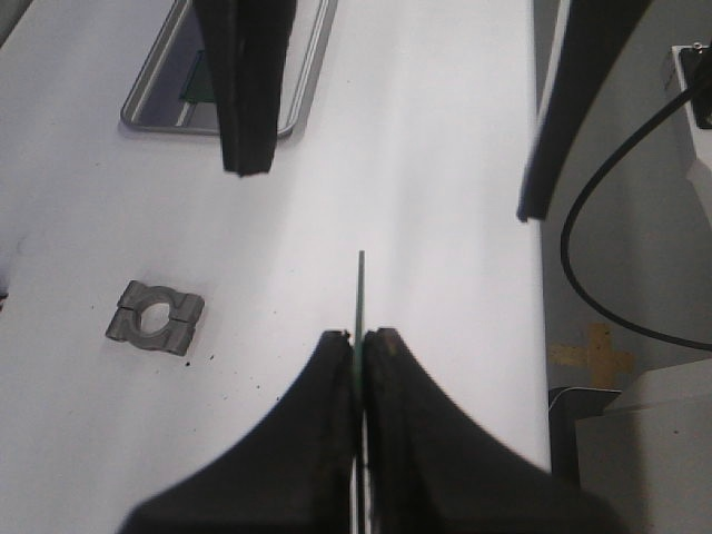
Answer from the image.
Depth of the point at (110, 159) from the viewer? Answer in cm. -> approximately 43.1 cm
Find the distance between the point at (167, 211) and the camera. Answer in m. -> approximately 0.401 m
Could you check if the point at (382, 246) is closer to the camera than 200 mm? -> no
